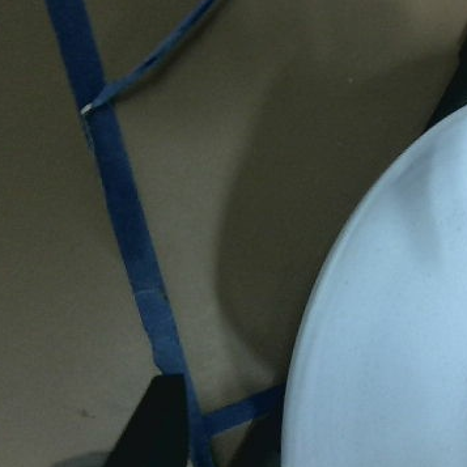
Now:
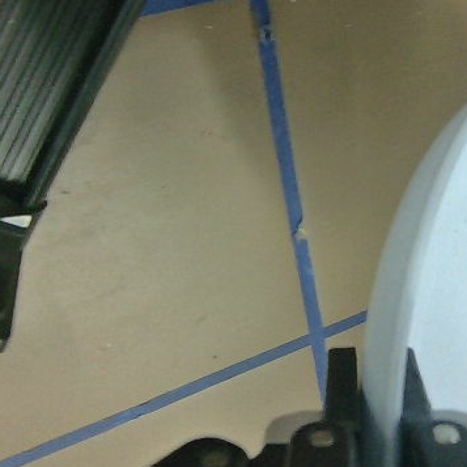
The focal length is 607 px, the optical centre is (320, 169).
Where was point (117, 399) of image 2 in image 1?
out of view
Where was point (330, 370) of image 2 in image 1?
on the gripper
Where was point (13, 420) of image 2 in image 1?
out of view
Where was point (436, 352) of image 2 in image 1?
out of view
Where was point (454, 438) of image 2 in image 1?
on the gripper
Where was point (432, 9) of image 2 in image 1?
out of view
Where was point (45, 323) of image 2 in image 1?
out of view
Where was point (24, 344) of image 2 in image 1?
out of view
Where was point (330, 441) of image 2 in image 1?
on the gripper
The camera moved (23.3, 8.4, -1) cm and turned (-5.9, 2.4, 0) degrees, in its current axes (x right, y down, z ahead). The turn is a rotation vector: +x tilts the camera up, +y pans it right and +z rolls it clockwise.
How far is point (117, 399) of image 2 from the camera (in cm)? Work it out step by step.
Match in image 1: out of view, so can't triangulate
Estimated depth ≈ 38.0 cm
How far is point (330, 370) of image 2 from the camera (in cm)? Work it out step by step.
Match in image 1: it moves with the camera, so can't triangulate
Estimated depth ≈ 14.3 cm
